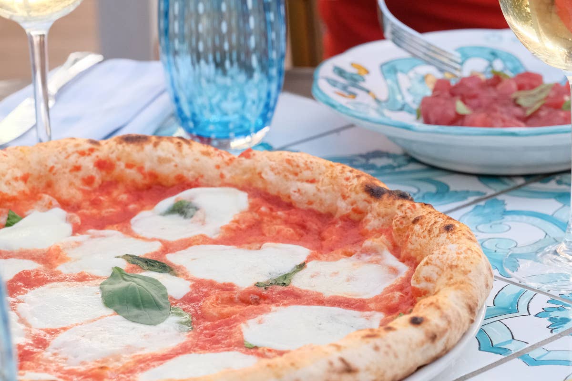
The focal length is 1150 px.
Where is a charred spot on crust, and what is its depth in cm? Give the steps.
Location: (384, 191)
Edges: (365, 188), (412, 198)
Size in pixels = √((412 - 365)² + (198 - 188)²) = 48 px
True size ≈ 2.8 cm
Distance = focal length · true size / size in pixels = 1150 · 2.8 / 48 = 67.1 cm
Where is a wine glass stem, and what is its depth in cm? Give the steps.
Location: (40, 82)
Edges: (36, 31), (44, 140)
Size in pixels = √((44 - 36)² + (140 - 31)²) = 109 px
True size ≈ 7.2 cm
Distance = focal length · true size / size in pixels = 1150 · 7.2 / 109 = 76.0 cm
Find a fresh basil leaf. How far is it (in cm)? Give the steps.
Location: (135, 297)
Edges: (102, 281), (169, 313)
Size in pixels = √((169 - 102)² + (313 - 281)²) = 74 px
True size ≈ 3.7 cm
Distance = focal length · true size / size in pixels = 1150 · 3.7 / 74 = 57.5 cm
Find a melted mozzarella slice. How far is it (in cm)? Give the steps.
Location: (240, 261)
Edges: (170, 260), (305, 258)
Size in pixels = √((305 - 170)² + (260 - 258)²) = 135 px
True size ≈ 7.4 cm
Distance = focal length · true size / size in pixels = 1150 · 7.4 / 135 = 63.0 cm
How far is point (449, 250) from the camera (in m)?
0.586
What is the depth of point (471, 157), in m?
0.764
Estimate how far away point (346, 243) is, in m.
0.652
